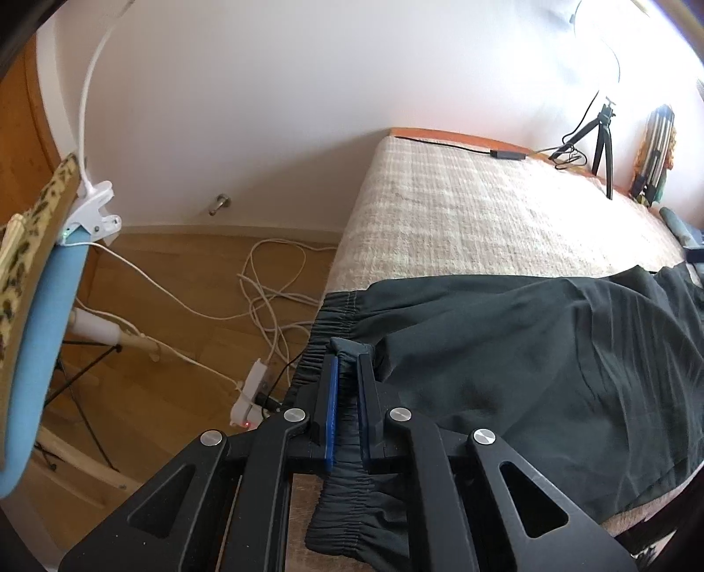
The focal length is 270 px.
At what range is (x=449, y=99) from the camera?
398 millimetres

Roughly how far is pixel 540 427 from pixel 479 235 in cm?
17.5

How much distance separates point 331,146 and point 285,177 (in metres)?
0.149

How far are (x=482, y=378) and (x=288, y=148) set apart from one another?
0.603 meters

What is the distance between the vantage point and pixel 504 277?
18.2 cm

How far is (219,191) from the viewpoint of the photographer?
2.244 feet

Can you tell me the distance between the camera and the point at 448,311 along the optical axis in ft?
0.512

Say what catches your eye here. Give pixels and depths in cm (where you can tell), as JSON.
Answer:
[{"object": "blue chair", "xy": [40, 335]}, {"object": "black tripod", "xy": [605, 140]}, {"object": "power strip", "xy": [251, 390], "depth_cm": 41.4}, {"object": "beige checked cover", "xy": [462, 210], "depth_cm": 25.2}, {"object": "clamped white lamp", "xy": [94, 207]}]

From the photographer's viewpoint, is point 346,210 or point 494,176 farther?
point 346,210

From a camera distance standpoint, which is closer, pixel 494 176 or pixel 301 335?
pixel 494 176

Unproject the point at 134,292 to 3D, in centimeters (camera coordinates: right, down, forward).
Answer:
(-66.9, 1.2, 65.9)

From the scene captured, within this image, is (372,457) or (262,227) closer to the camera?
(372,457)

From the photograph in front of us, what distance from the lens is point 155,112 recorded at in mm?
487

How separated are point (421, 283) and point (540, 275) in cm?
12.2

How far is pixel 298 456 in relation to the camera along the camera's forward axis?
63 millimetres

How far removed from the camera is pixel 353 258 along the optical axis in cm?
21.9

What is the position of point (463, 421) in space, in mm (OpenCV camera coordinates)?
(59, 68, 118)

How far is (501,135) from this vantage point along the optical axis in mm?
421
